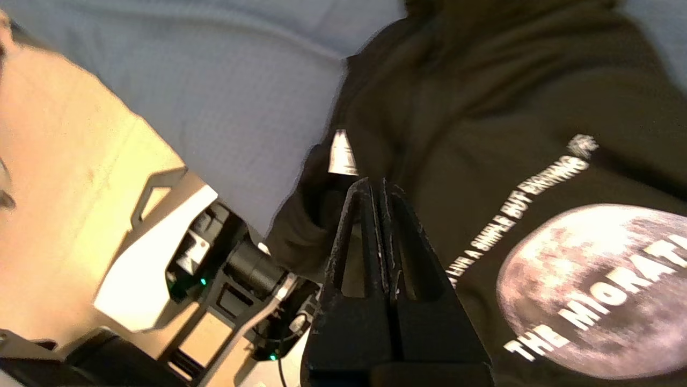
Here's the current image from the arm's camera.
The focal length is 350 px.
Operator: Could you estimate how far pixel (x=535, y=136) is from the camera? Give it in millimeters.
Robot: About 186 millimeters
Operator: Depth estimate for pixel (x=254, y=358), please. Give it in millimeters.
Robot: About 798 millimeters
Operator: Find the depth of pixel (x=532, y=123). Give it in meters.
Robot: About 0.184 meters
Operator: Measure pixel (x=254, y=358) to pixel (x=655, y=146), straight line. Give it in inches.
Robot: About 32.4 inches
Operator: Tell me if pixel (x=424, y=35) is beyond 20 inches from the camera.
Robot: No
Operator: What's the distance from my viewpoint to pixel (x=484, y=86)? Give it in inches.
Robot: About 7.2 inches
